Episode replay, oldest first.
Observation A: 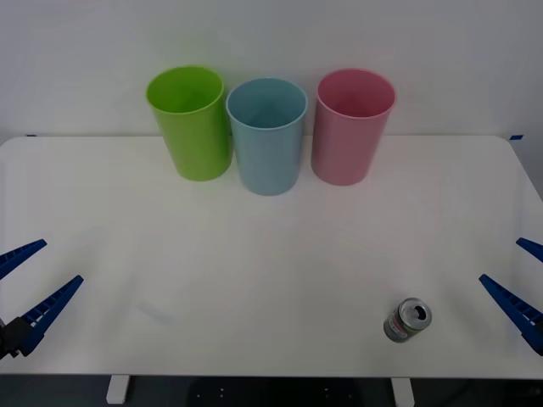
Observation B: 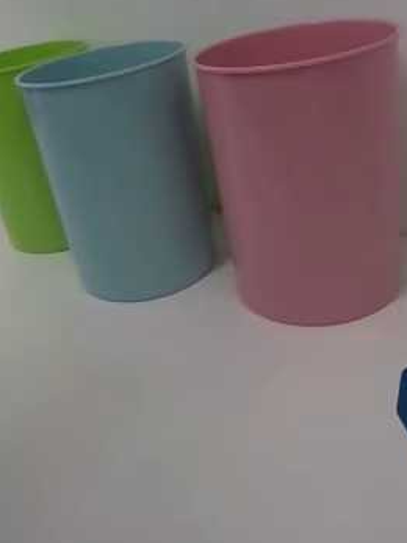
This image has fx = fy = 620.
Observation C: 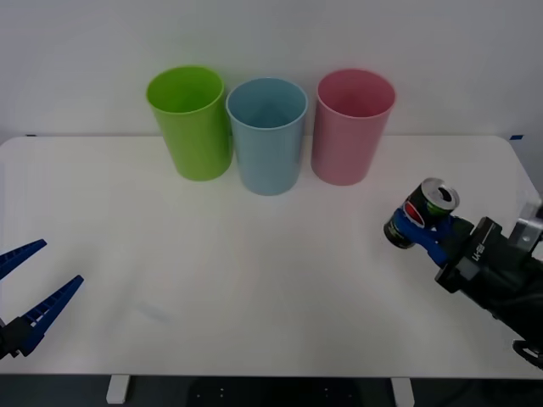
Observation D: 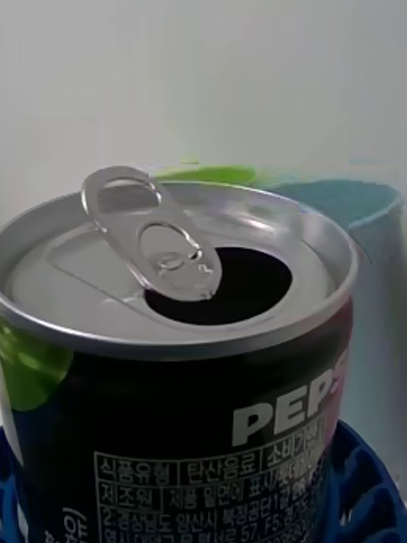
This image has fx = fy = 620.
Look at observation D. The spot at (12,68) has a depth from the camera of 35.1 inches.
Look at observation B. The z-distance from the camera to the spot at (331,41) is 20.9 inches.
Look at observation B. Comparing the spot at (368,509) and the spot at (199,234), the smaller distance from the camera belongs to the spot at (368,509).
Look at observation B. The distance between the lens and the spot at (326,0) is 21.6 inches.
